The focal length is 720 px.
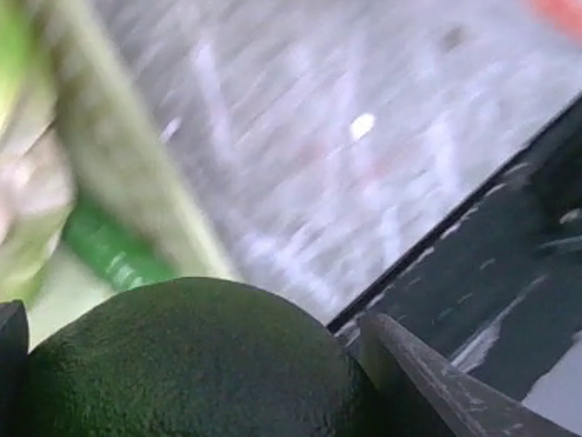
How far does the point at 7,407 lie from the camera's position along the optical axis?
11.6 cm

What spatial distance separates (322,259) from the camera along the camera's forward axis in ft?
1.28

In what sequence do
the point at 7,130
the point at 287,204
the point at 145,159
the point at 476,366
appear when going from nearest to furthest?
the point at 7,130 → the point at 145,159 → the point at 287,204 → the point at 476,366

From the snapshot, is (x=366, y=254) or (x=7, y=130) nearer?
(x=7, y=130)

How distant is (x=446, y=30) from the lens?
1.368 feet

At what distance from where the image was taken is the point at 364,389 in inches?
4.76

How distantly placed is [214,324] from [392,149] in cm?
30.1

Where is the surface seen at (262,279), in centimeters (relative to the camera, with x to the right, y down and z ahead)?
(-1.5, 3.2, 37.7)

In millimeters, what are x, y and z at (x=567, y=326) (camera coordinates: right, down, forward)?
(169, 66, 453)

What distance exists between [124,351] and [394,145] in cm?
31.0

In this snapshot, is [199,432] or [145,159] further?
[145,159]

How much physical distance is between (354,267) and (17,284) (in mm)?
192

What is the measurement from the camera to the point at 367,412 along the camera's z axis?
118 mm

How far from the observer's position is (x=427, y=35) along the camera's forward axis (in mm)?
412

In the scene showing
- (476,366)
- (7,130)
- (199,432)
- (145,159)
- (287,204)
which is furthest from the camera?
(476,366)

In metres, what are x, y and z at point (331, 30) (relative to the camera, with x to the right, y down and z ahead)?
(0.020, -0.099, 0.388)

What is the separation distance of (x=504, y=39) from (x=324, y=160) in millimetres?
136

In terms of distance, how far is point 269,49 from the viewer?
1.229 ft

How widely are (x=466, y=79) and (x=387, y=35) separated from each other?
0.06 meters

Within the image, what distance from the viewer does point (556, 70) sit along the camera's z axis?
0.45m

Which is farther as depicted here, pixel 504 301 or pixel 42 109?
pixel 504 301

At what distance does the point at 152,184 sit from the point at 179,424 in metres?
0.19

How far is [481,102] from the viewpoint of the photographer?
0.43 metres
